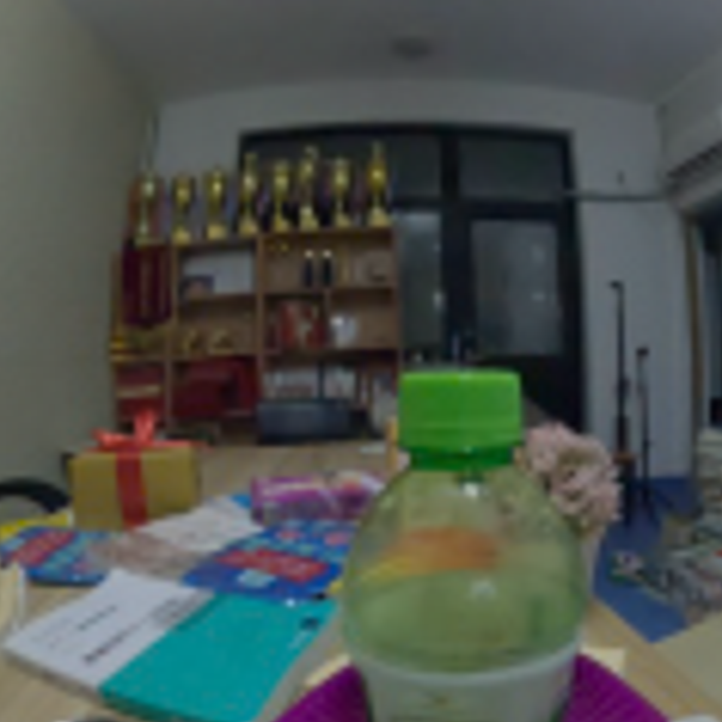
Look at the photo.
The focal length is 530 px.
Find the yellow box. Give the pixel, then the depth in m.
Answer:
(137,480), 0.71 metres
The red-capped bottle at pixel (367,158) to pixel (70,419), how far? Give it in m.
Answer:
Red-capped bottle not visible
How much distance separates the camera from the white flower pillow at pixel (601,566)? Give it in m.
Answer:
Not in this picture
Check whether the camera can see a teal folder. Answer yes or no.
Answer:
Yes
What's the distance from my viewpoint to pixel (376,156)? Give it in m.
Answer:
About 3.20 metres
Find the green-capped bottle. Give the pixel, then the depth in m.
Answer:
(461,669), 0.09 metres
